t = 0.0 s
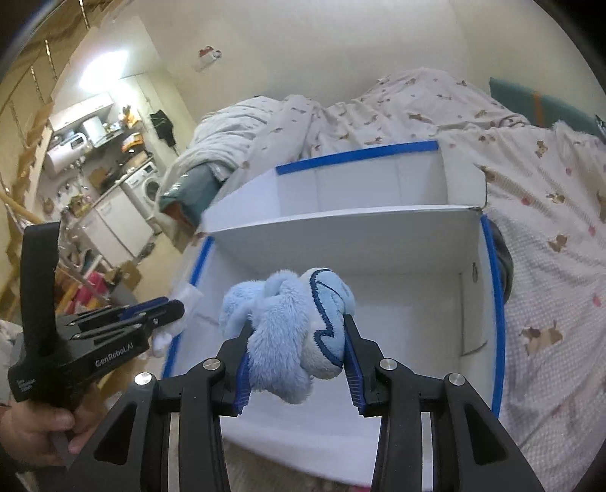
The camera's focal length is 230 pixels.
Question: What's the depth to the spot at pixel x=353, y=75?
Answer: approx. 114.0 cm

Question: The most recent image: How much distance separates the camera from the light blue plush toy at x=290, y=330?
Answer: approx. 9.3 cm

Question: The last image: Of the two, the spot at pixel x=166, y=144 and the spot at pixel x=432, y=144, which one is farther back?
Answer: the spot at pixel x=166, y=144

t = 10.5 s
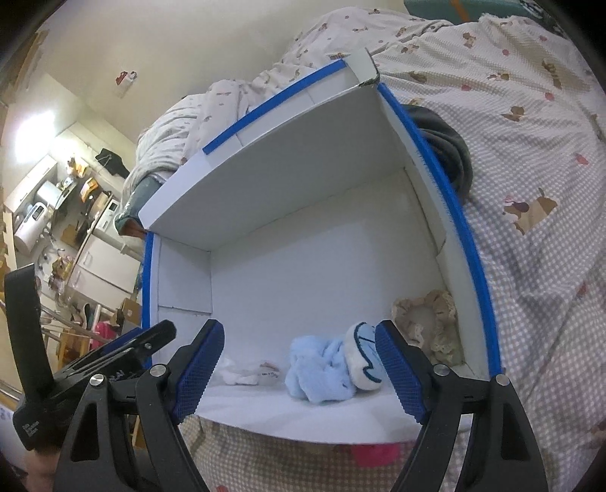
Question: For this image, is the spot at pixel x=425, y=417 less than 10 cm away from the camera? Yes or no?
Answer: yes

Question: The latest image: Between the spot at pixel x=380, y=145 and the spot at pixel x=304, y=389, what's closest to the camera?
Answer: the spot at pixel x=304, y=389

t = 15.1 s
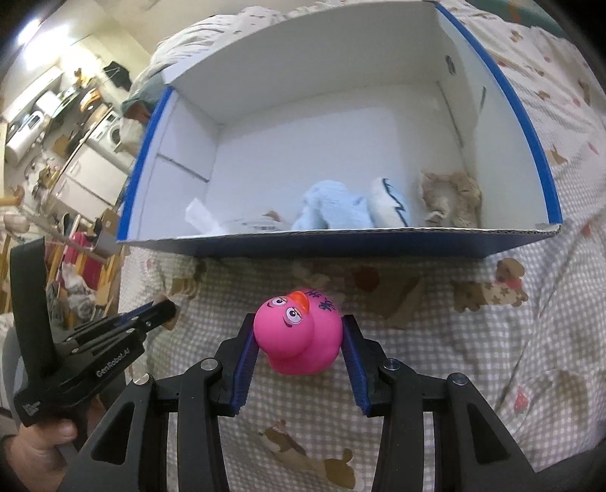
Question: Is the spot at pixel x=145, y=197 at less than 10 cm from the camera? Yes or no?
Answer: no

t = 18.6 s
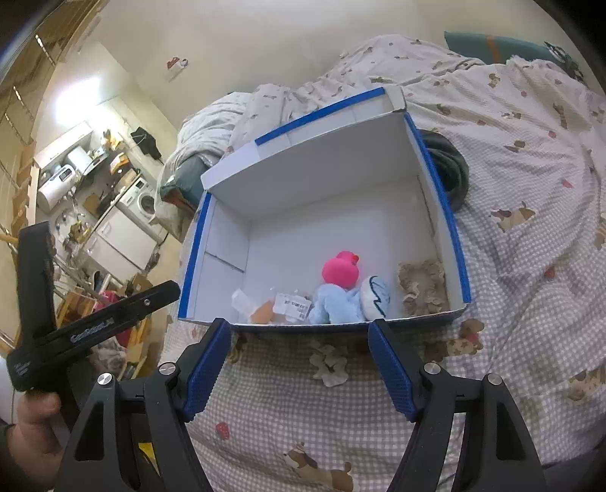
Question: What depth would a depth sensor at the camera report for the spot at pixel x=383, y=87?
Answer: approx. 36.3 cm

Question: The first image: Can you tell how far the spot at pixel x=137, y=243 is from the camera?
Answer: approx. 220.8 cm

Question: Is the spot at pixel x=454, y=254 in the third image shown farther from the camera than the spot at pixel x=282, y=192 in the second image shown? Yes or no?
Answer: no

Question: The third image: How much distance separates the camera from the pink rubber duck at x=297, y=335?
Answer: approx. 9.2 cm

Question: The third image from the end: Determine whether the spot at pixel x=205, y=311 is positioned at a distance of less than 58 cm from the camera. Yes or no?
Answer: yes

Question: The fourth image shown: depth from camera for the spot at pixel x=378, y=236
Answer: approx. 30.8 cm

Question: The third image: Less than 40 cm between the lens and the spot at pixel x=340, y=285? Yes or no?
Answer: yes

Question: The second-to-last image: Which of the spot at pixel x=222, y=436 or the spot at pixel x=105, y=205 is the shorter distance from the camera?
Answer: the spot at pixel x=222, y=436

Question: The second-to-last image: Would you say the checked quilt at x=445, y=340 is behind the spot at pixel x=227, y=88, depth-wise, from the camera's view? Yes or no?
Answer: no

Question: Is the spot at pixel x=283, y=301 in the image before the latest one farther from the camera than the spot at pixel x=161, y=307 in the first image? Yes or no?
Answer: no

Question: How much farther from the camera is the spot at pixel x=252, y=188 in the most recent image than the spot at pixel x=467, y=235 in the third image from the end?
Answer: 27.5 cm

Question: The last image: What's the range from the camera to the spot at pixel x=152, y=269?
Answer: approx. 230.2 cm

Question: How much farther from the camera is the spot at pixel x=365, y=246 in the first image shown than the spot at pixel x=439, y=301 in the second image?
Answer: 8.0 cm

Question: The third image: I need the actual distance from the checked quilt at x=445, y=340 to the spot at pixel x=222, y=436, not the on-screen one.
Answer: approx. 20.3 cm

